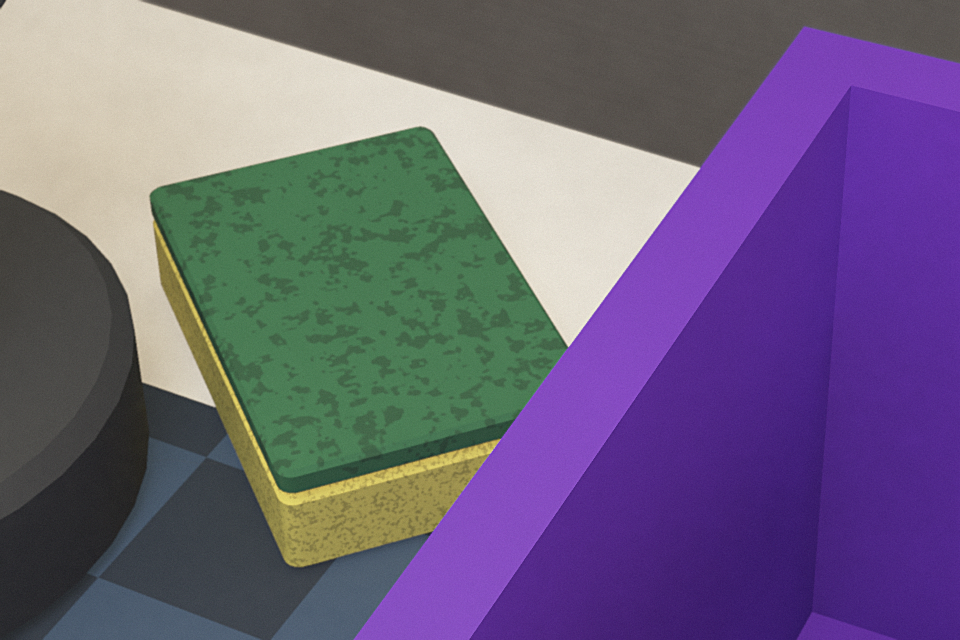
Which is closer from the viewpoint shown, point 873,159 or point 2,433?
point 873,159

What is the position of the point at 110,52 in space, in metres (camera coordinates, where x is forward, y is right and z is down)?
(0.647, -0.091, -0.066)

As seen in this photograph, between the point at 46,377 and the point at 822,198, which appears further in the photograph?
the point at 46,377

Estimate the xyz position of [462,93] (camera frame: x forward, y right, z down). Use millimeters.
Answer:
(859, -6, -74)

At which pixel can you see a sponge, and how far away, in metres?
(352, 333), 0.518 metres

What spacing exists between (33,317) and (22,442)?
0.037 m

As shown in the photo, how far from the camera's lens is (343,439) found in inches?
19.43

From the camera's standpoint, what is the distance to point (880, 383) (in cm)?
44.7

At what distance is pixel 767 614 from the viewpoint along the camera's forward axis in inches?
17.99

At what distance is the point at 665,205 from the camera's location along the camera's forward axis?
1.944 ft

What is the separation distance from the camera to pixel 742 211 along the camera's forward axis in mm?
389

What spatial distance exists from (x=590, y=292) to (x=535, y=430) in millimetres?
218

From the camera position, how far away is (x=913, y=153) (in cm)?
41.6

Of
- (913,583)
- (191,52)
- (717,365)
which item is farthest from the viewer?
(191,52)

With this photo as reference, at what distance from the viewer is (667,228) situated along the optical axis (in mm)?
386

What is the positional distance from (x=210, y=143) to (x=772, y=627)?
214mm

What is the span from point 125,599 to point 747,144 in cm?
16.6

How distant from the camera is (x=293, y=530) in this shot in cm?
49.6
